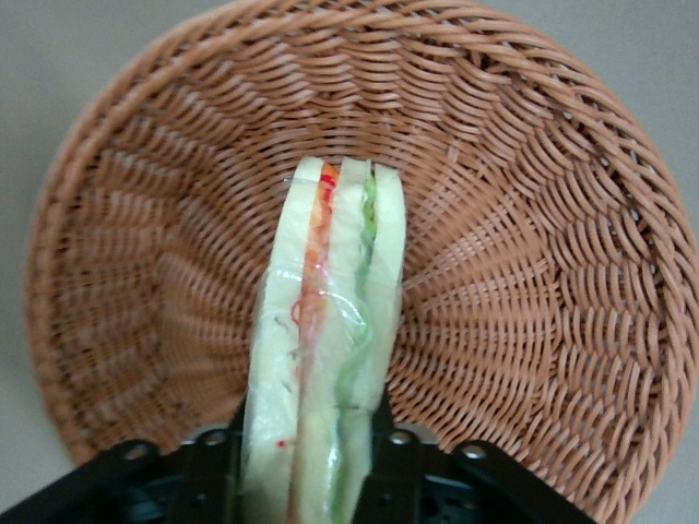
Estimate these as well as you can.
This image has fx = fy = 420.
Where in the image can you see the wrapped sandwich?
(x=324, y=350)
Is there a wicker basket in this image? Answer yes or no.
yes
